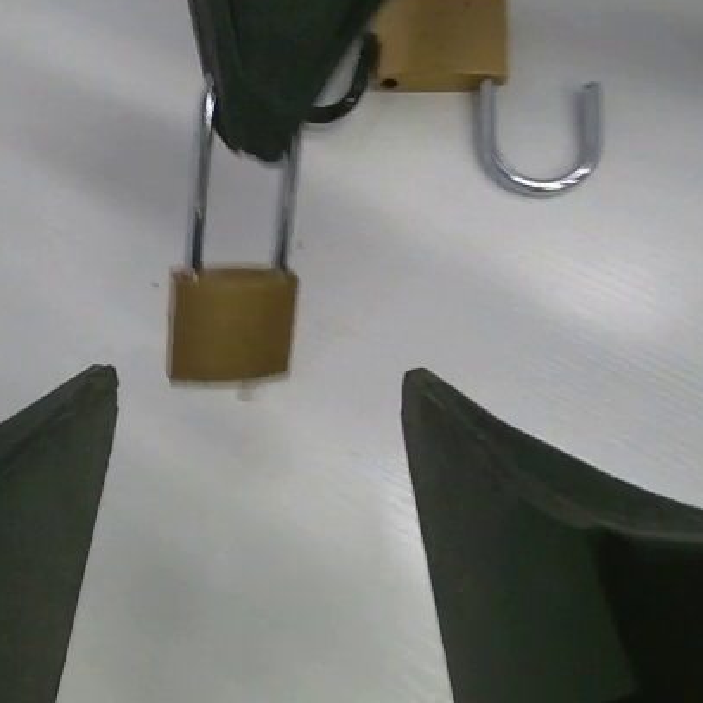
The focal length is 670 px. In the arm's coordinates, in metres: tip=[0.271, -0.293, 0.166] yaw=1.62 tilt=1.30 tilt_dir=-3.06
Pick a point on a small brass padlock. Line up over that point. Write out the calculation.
Small brass padlock: at (230, 323)
Where the gripper would land: (257, 384)
Offset right in the image ≈ -0.004 m
Offset up in the image ≈ 0.011 m
Image right, in the arm's axes = (cos(yaw), sin(yaw)) = (cos(1.62), sin(1.62)) = (-0.049, 0.999)
Image up, in the arm's axes = (-sin(yaw), cos(yaw)) = (-0.999, -0.049)
Move = offset right × image right + offset up × image up = -0.004 × (-0.049, 0.999) + 0.011 × (-0.999, -0.049) = (-0.011, -0.005) m
Goal = tip + move = (0.271, -0.293) + (-0.011, -0.005) = (0.260, -0.298) m
Length of the move = √((-0.011)² + (-0.005)²) = 0.012 m
Lined up before moving (within 0.02 m)? 0.012 < 0.02, so yes
